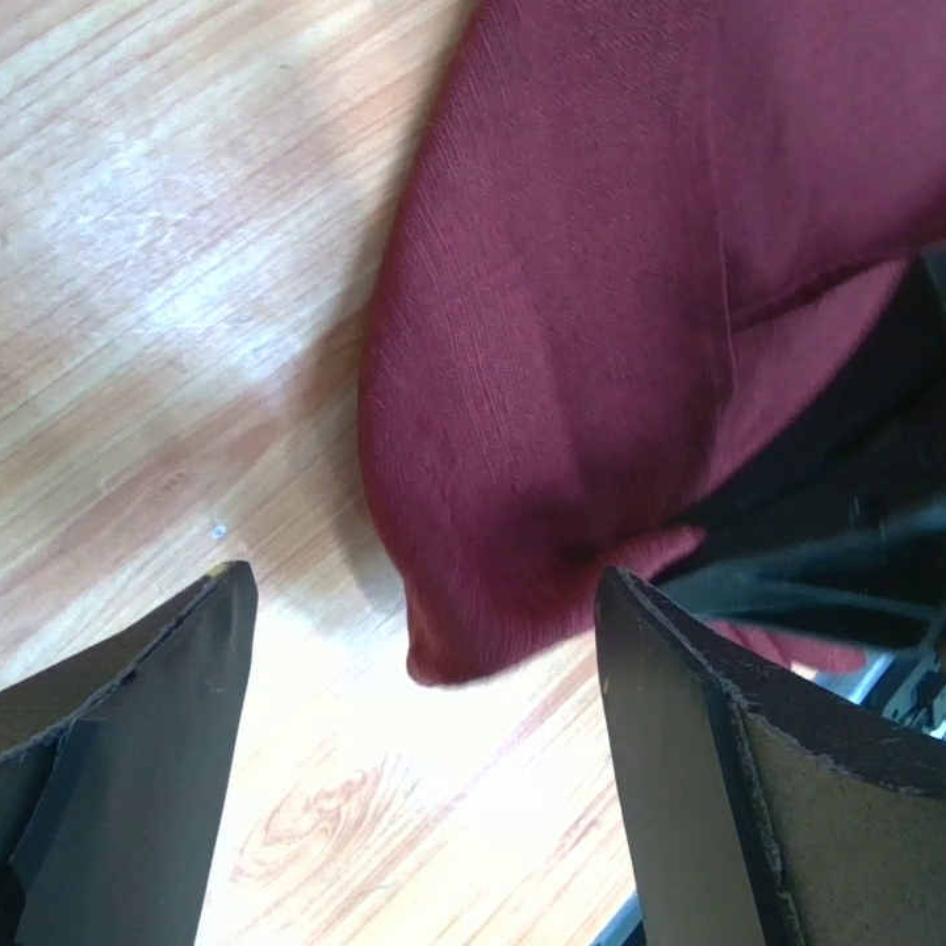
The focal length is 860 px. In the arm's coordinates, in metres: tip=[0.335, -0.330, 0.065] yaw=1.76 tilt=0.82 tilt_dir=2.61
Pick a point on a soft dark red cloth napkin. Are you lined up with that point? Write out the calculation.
Soft dark red cloth napkin: pixel (699, 159)
Going straight down, the gripper lands at: (287, 508)
Error right in the image ≈ 0.122 m
Error up in the image ≈ 0.078 m
Image right, in the arm's axes = (cos(yaw), sin(yaw)) = (cos(1.76), sin(1.76)) = (-0.188, 0.982)
Image up, in the arm's axes = (-sin(yaw), cos(yaw)) = (-0.982, -0.188)
Move = error right · image right + error up · image up = 0.122 · (-0.188, 0.982) + 0.078 · (-0.982, -0.188) = (-0.100, 0.105) m
New position = tip + move = (0.335, -0.330) + (-0.100, 0.105) = (0.235, -0.225) m
Length of the move = √((-0.100)² + 0.105²) = 0.145 m
Lined up (within 0.02 m)? 0.145 ≥ 0.02, so no
